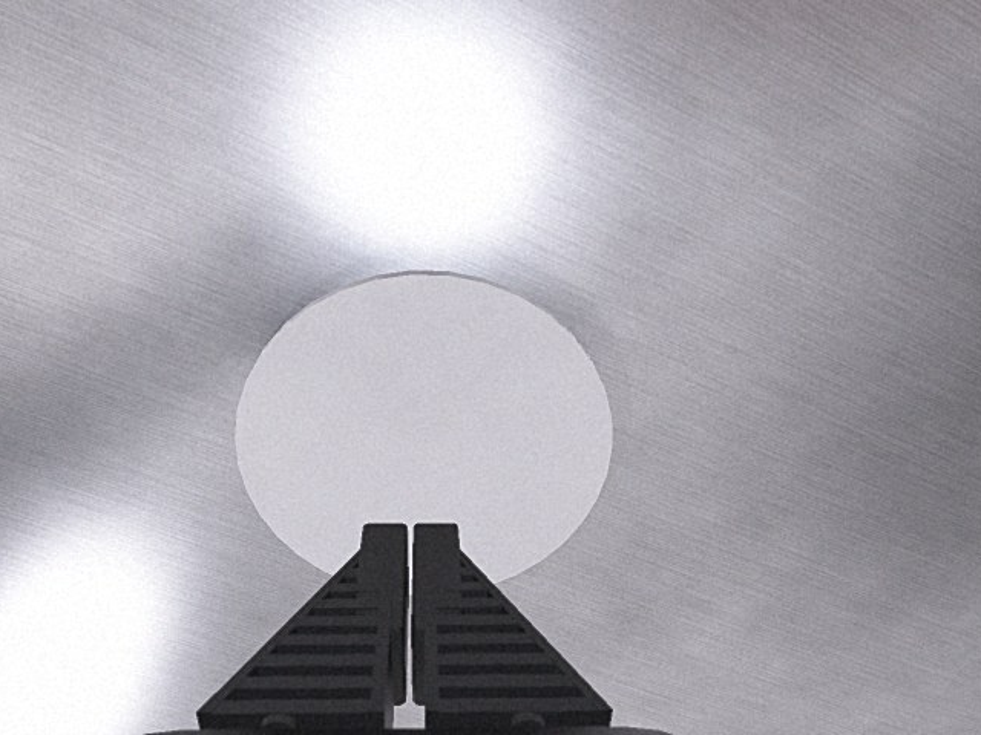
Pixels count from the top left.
Operator: Find the offset of the coaster at (425,421) from the fingertip point, expressed in the gripper frame. [m] Use signs: + is right and down and forward.
Robot: 0.00, -0.02, 0.03
Operator: How much further along its pointing direction must the tool tip go to reach the level of the point at (675,313), in m?
Robot: 0.04
Operator: Which way, and how far, should the hand shift sideways to be centered on the point at (675,313), in m? Use signs: + is right.
Robot: 0.07
